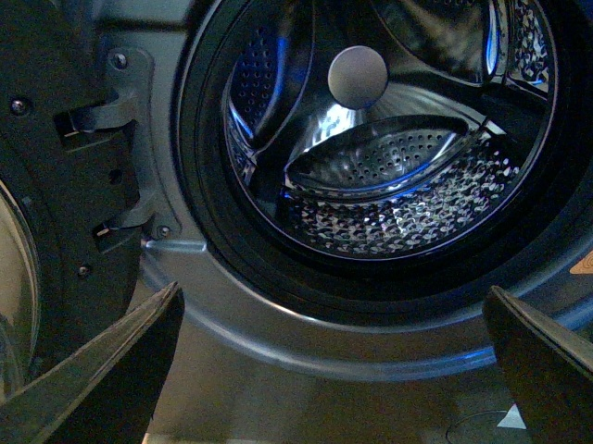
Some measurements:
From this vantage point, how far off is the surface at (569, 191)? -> I'd say 33.9 centimetres.
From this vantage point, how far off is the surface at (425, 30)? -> I'd say 63.3 centimetres.
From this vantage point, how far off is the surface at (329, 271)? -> I'd say 42.9 centimetres.
